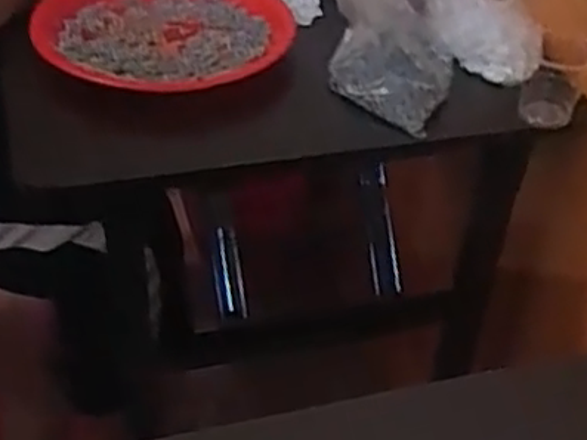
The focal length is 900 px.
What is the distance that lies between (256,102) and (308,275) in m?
0.255

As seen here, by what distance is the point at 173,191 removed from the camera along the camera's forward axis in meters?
0.953

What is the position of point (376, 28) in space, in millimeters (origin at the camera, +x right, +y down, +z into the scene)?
(74, -169, 809)

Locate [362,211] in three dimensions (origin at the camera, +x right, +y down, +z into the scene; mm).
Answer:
(71, -8, 915)

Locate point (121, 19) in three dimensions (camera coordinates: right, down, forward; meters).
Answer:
(-0.170, -0.198, 0.911)

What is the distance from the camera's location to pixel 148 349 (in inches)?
47.60

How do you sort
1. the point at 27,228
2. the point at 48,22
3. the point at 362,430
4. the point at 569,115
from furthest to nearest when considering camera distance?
1. the point at 27,228
2. the point at 48,22
3. the point at 569,115
4. the point at 362,430

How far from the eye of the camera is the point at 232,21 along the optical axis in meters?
0.912

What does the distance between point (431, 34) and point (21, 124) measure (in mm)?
409

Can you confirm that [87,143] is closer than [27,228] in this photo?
Yes

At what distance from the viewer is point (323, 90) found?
826 millimetres

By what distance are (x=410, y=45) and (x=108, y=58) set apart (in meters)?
0.277

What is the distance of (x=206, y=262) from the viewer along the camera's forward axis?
3.473ft

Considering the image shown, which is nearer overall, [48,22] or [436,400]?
[436,400]

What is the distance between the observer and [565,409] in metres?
0.541

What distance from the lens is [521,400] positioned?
0.537 m

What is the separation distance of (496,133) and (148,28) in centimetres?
34.9

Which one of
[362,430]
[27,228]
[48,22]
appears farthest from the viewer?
[27,228]

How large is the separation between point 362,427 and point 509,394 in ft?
0.306

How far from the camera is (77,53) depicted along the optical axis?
0.854 meters

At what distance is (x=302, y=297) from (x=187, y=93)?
327mm

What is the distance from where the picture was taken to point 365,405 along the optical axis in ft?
1.730

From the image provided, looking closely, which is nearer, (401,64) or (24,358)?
(401,64)
